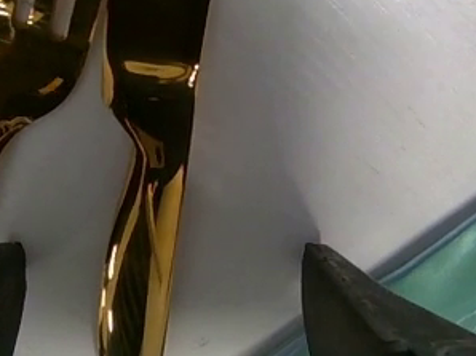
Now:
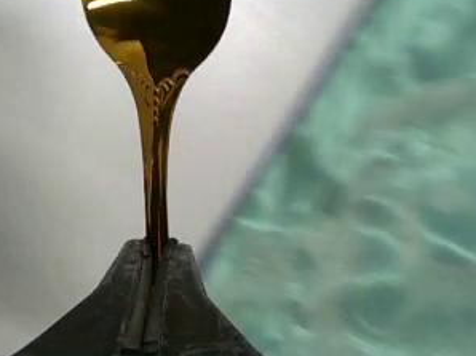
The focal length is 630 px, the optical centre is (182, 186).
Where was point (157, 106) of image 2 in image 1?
moved
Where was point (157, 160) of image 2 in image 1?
moved
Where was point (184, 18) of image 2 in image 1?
moved
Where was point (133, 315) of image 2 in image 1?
on the gripper
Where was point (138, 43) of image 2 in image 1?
moved
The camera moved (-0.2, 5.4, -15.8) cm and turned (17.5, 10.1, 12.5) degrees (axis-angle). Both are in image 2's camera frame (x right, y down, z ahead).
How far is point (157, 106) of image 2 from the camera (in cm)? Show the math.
In image 1: it moved, so can't triangulate
Estimated depth: about 12.1 cm
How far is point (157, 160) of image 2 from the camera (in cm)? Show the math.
In image 1: it moved, so can't triangulate
Estimated depth: about 12.7 cm
